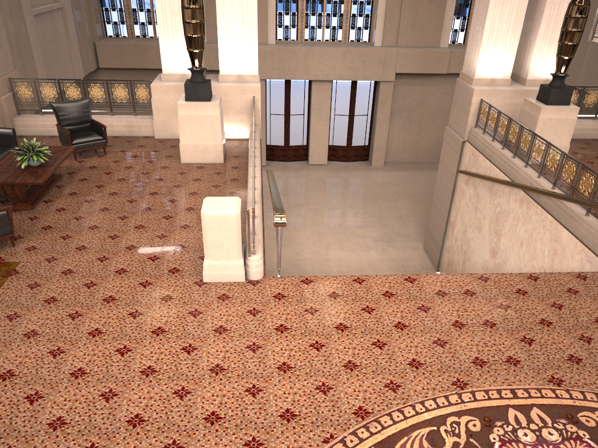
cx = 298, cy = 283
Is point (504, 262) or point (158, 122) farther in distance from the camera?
point (158, 122)

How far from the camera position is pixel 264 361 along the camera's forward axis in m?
4.43

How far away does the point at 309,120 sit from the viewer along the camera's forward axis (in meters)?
16.8

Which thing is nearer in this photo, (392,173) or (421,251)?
(421,251)

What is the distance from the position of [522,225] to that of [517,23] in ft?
13.3

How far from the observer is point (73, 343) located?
4.57m

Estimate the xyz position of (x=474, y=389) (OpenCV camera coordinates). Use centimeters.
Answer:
(144, 88, 422)

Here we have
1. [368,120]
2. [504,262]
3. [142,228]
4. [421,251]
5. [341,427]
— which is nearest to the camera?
[341,427]

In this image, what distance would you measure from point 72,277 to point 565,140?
318 inches

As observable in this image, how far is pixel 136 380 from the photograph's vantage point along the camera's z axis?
4.19 m

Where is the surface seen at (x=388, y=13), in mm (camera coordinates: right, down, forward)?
(2610, -7899, 15076)

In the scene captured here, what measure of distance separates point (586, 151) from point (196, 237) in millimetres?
7679

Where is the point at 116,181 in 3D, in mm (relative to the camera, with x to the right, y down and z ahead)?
(-2753, -1529, 7760)

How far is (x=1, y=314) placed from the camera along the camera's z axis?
4.89 meters

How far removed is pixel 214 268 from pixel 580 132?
8630mm

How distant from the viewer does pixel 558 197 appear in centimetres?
657

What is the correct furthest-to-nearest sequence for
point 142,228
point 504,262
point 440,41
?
point 440,41, point 504,262, point 142,228

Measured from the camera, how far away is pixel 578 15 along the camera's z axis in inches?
312

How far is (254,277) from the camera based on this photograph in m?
5.51

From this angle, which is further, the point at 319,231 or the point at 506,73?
the point at 319,231

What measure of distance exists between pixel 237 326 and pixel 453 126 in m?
7.77

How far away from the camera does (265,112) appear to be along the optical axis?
52.7ft

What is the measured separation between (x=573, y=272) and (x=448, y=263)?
17.1ft
